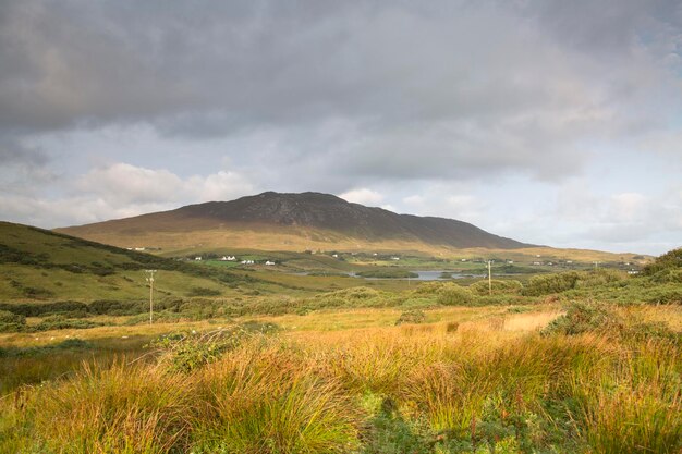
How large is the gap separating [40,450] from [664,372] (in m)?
7.51

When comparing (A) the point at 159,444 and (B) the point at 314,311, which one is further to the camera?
(B) the point at 314,311

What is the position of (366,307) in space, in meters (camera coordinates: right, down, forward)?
(3.20, 10.07, 54.25)

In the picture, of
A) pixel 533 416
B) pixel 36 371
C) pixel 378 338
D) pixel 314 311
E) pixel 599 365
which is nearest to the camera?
pixel 533 416

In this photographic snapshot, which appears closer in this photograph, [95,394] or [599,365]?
[95,394]

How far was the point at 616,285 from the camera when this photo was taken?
39.7m

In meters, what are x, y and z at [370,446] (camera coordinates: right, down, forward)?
(0.32, 2.32, 4.59)

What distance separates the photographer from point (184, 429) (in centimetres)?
454

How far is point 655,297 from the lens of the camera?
78.2ft

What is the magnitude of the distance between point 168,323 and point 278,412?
49644mm

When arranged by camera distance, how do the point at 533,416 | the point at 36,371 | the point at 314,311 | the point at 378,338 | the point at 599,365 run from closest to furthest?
the point at 533,416
the point at 599,365
the point at 378,338
the point at 36,371
the point at 314,311

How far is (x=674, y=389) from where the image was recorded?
5.45 meters

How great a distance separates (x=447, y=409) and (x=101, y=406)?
12.4 feet

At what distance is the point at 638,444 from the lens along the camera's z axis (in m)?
3.88

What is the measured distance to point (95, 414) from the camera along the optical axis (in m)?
4.27

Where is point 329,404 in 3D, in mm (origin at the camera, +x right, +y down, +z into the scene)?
(-129, 2000, 4891)

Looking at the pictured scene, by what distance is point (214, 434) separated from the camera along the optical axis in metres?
4.32

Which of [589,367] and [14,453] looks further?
[589,367]

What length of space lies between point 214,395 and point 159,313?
62760 mm

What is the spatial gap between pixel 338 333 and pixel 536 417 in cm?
1662

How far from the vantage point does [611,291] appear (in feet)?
114

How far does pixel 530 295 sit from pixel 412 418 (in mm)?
52668

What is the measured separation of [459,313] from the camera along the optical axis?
1448 inches
